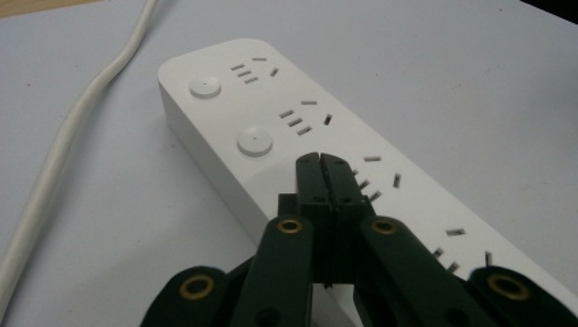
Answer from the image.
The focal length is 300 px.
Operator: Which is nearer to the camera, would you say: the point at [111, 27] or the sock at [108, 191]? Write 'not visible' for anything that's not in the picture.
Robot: not visible
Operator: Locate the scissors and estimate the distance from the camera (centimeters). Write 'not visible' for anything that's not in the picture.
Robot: not visible
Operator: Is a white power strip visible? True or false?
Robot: True.
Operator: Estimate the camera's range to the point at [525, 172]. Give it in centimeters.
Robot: 17.3 centimetres.
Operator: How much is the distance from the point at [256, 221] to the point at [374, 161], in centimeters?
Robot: 5.5 centimetres.
